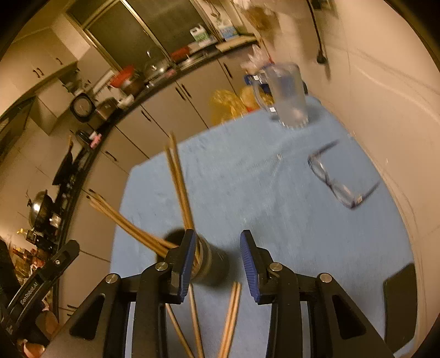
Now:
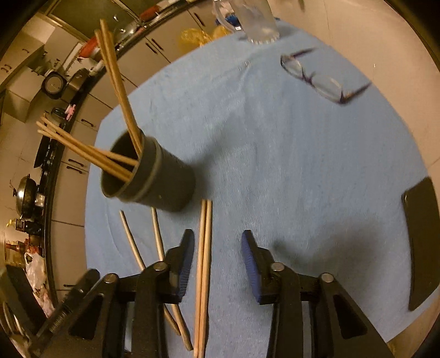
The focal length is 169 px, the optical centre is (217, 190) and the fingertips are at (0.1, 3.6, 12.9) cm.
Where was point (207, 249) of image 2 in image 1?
[234, 317]
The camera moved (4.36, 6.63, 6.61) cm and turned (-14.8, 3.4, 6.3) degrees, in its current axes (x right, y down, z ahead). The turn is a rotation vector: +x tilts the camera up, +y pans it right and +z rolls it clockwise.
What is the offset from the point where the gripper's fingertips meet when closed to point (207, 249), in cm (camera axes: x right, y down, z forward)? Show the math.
In image 1: (234, 317)
Lens distortion: too large to triangulate
Depth ≈ 19.2 cm
Right of the camera ≈ -1.1 cm
Down from the camera ≈ 7.0 cm
From the fingertips = (right, down, depth) − fingertips = (-1.1, 7.0, 19.2) − (0.1, 3.6, 12.9) = (-1.2, 3.4, 6.3) cm
Between the fingers? no
